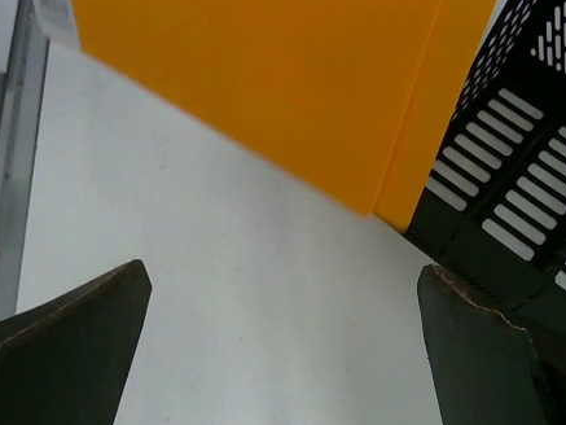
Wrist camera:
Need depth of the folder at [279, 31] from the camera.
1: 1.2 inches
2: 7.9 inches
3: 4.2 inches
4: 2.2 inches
2
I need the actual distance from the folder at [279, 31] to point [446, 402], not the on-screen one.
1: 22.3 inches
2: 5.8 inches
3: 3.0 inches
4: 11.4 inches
2
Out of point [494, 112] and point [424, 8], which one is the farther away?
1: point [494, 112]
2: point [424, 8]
1
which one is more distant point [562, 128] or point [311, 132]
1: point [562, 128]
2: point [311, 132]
1
